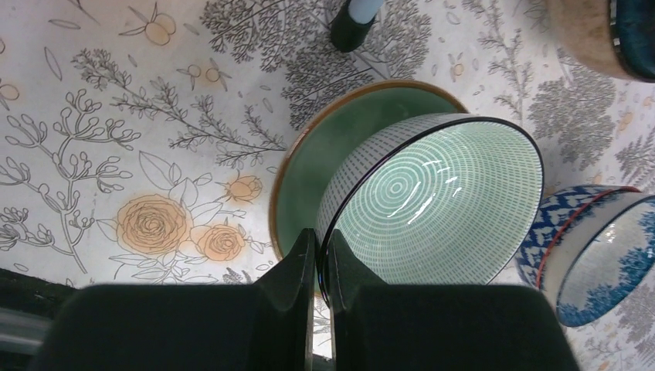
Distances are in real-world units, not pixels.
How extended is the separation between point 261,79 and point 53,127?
10.3 cm

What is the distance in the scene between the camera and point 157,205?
0.19 m

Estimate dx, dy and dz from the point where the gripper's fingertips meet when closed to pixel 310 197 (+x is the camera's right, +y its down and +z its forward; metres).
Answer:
(-0.006, -0.015, 0.001)

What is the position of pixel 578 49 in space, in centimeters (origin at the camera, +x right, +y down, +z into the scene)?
(14.9, -8.3, 19.6)

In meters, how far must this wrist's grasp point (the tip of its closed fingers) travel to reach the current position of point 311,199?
0.01

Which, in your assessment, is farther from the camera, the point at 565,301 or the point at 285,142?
the point at 565,301

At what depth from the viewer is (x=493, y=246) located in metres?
0.17

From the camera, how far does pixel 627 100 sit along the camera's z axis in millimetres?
292

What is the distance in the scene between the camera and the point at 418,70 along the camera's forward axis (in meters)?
0.21

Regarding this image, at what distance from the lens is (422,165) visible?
0.17 meters

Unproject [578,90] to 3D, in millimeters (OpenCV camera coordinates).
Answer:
(202, -80, 267)

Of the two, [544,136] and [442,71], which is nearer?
[442,71]

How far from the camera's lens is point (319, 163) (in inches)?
5.73

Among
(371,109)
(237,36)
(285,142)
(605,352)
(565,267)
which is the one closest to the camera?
(371,109)

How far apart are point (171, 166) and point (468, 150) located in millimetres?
157

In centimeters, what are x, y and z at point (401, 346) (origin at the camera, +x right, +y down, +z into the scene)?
(0.7, 1.5, 3.1)

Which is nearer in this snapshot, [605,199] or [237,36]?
[237,36]

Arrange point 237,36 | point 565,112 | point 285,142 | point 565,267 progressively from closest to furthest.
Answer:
point 237,36 → point 285,142 → point 565,267 → point 565,112

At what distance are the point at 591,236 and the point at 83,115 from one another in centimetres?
30.8

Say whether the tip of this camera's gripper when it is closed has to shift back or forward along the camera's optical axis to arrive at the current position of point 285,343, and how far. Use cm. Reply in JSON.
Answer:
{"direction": "back", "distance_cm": 9.7}

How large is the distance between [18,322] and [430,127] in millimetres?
249

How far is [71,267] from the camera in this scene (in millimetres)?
186

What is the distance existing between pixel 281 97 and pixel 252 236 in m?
0.09

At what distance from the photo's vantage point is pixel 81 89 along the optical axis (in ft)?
0.52

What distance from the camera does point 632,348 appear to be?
0.51m

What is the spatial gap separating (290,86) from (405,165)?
0.08 meters

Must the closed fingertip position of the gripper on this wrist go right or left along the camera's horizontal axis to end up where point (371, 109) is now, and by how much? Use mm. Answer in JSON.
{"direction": "right", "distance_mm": 20}
